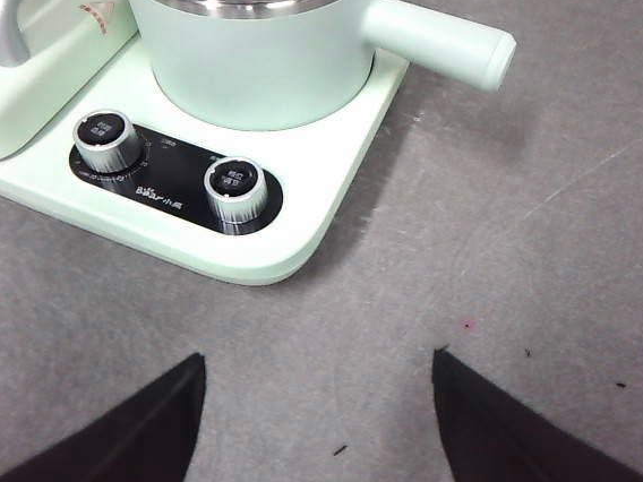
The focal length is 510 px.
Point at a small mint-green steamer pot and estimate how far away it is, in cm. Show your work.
Location: (269, 60)
Edges: (148, 53), (512, 53)
Apparent size = 512 - 148 = 364 px
Physical size ~ 20.8 cm
Distance from the camera = focal length * physical size / apparent size = 510 * 20.8 / 364 = 29.1 cm
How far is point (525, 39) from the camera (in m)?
0.458
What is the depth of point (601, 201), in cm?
36.3
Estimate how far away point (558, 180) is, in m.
0.373
